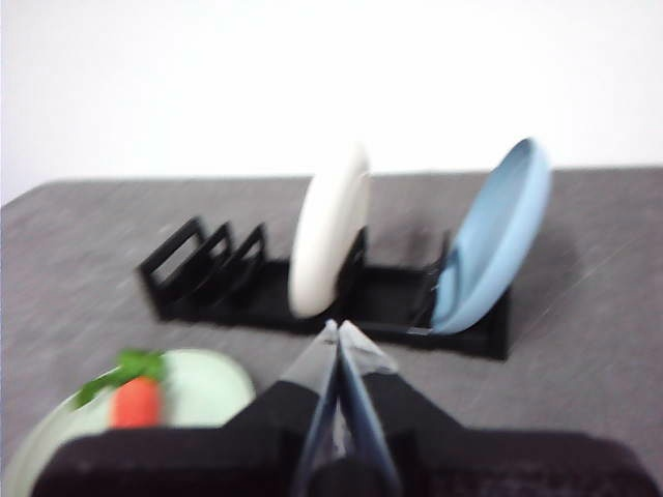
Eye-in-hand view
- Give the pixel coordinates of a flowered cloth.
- Flowered cloth not found
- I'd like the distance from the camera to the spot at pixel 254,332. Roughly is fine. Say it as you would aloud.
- Twenty-one inches
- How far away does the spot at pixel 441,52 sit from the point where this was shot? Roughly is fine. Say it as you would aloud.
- Twenty-eight inches
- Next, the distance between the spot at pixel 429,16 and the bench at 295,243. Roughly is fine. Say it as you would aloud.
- Not in the image
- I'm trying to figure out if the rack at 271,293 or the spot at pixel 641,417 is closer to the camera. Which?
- The spot at pixel 641,417
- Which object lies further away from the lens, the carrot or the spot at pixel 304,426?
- The carrot
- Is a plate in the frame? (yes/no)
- Yes
